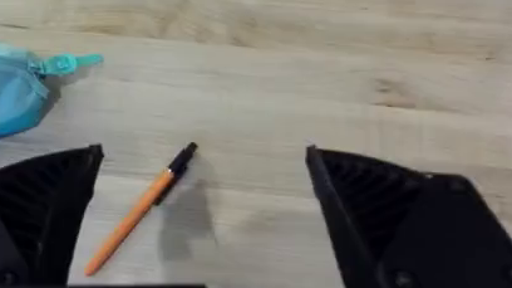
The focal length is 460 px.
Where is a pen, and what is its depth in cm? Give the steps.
Position in the image: (171, 174)
Edges: (88, 275), (195, 144)
Span in pixels = sqrt((195 - 88)^2 + (275 - 144)^2) = 169 px
True span: about 14.5 cm
Distance from the camera = focal length * true span / span in pixels = 460 * 14.5 / 169 = 39.5 cm
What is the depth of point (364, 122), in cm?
41.8
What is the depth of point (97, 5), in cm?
46.0
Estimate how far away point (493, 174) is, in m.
0.402
